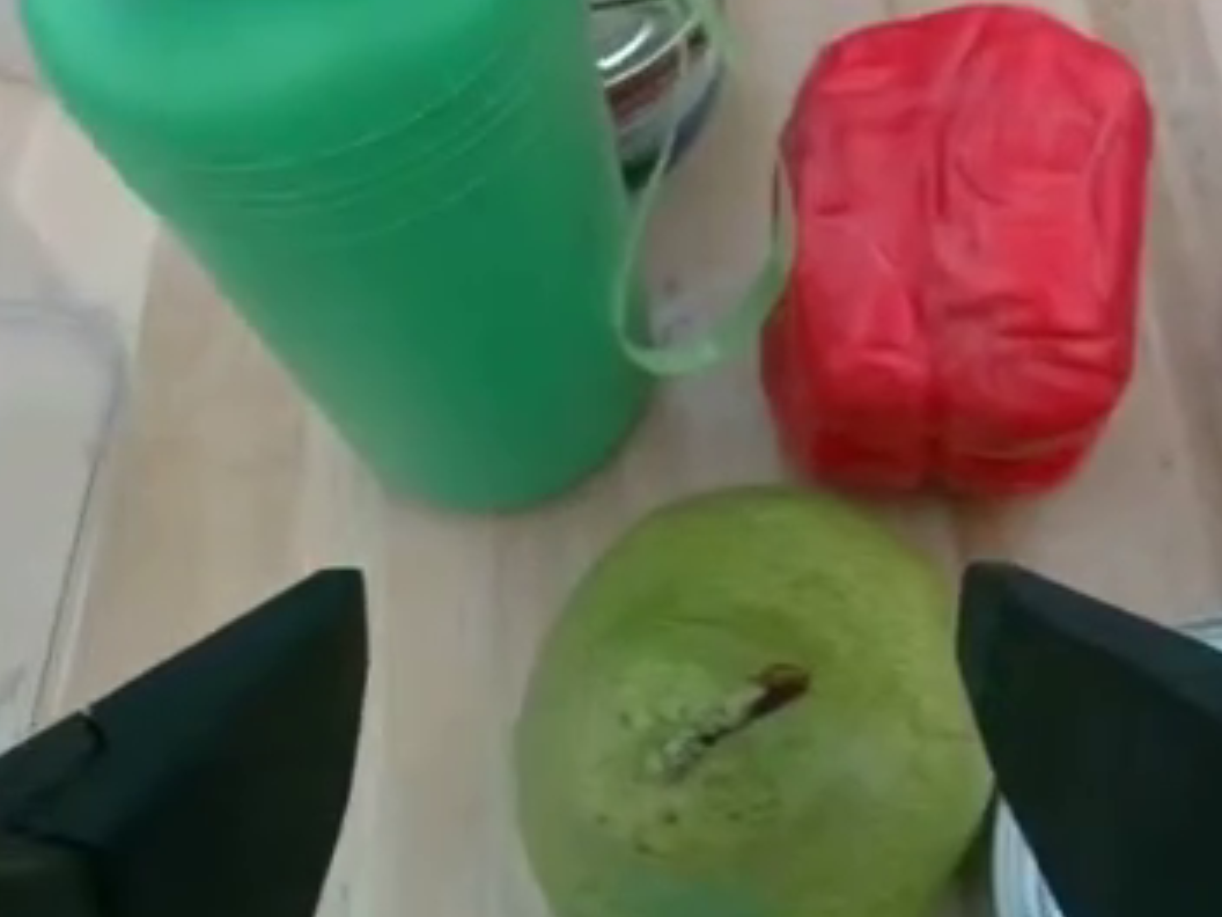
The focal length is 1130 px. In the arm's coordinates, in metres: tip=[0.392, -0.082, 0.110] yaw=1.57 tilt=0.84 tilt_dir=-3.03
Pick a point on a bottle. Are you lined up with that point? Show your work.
Bottle: at (307, 1)
Going straight down, the gripper lands at: (687, 796)
Gap right in the image ≈ -0.035 m
Gap up in the image ≈ 0.063 m
Image right, in the arm's axes = (cos(yaw), sin(yaw)) = (cos(1.57), sin(1.57)) = (0.001, 1.000)
Image up, in the arm's axes = (-sin(yaw), cos(yaw)) = (-1.000, 0.001)
Move = gap right · image right + gap up · image up = -0.035 · (0.001, 1.000) + 0.063 · (-1.000, 0.001) = (-0.063, -0.035) m
Goal = tip + move = (0.392, -0.082) + (-0.063, -0.035) = (0.329, -0.117) m
Length of the move = √((-0.063)² + (-0.035)²) = 0.072 m
Lined up (within 0.02 m)? 0.072 ≥ 0.02, so no
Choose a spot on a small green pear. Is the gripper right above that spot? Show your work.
Small green pear: at (751, 765)
Going straight down, the gripper lands at: (687, 796)
Gap right in the image ≈ 0.010 m
Gap up in the image ≈ -0.007 m, after correcting for the viewing angle (in raw pixels, the point is above the landing spot)
Image right, in the arm's axes = (cos(yaw), sin(yaw)) = (cos(1.57), sin(1.57)) = (0.001, 1.000)
Image up, in the arm's axes = (-sin(yaw), cos(yaw)) = (-1.000, 0.001)
Move = gap right · image right + gap up · image up = 0.010 · (0.001, 1.000) + (-0.007) · (-1.000, 0.001) = (0.007, 0.010) m
Goal = tip + move = (0.392, -0.082) + (0.007, 0.010) = (0.399, -0.072) m
Length of the move = √(0.007² + 0.010²) = 0.012 m
Lined up (within 0.02 m)? 0.012 < 0.02, so yes
